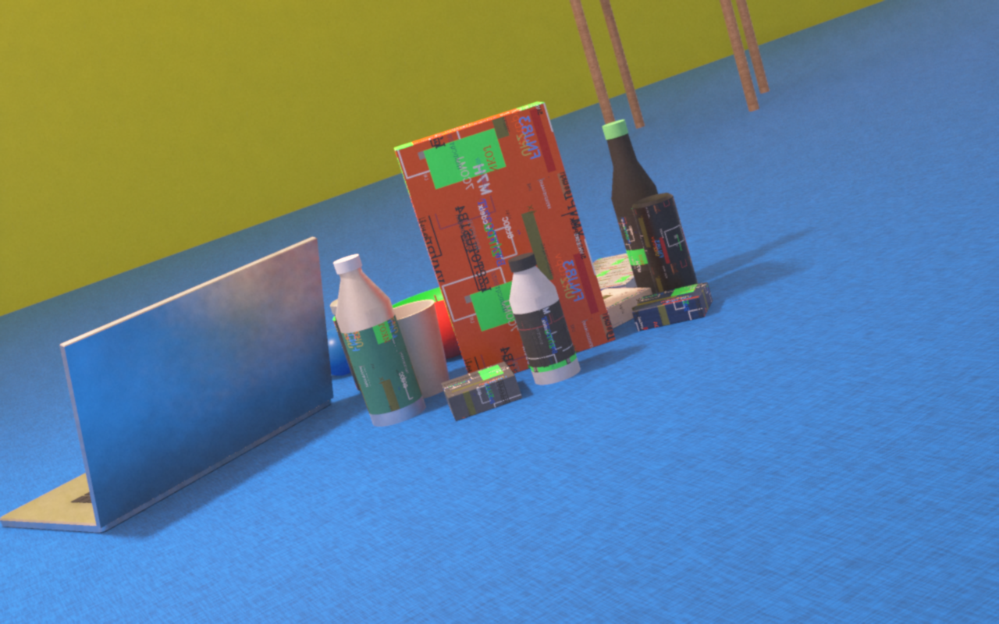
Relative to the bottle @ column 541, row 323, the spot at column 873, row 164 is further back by 2 ft.
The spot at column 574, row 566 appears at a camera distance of 3 ft.
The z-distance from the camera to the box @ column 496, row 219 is 5 ft.
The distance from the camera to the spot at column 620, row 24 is 18 ft.
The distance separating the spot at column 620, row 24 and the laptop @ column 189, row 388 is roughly 14 ft.
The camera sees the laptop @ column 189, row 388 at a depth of 5 ft.
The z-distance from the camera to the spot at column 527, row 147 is 5 ft.
